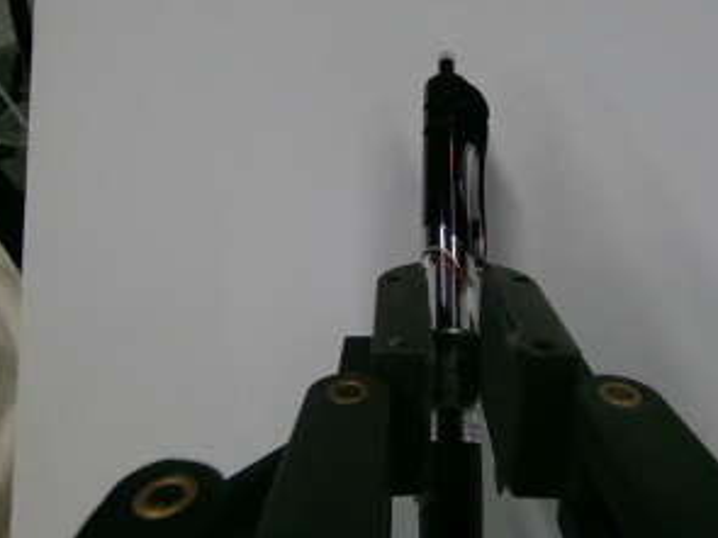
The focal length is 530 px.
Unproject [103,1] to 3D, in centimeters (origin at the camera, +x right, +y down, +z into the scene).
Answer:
(-9.9, -10.4, 21.2)

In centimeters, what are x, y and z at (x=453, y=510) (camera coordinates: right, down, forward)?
(1.4, 3.5, 7.7)

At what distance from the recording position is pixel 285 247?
0.152 m

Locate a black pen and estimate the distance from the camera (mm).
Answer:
[451,205], 106 mm

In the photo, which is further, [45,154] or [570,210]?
[45,154]

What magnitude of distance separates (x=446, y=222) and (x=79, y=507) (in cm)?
10.9

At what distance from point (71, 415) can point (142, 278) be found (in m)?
0.039

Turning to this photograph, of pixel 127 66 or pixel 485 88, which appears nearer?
pixel 485 88

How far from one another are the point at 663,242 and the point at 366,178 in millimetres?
85

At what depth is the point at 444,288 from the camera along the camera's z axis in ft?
0.310

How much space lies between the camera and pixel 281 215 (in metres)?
0.157

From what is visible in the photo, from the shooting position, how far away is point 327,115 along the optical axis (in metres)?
0.171

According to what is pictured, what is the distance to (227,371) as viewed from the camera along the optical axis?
139 mm

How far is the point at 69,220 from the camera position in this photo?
16.8 cm

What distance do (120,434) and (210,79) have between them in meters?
0.118

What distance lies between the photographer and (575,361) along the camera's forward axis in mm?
66

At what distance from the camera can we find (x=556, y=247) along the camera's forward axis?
14.0 cm

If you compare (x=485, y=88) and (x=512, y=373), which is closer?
(x=512, y=373)
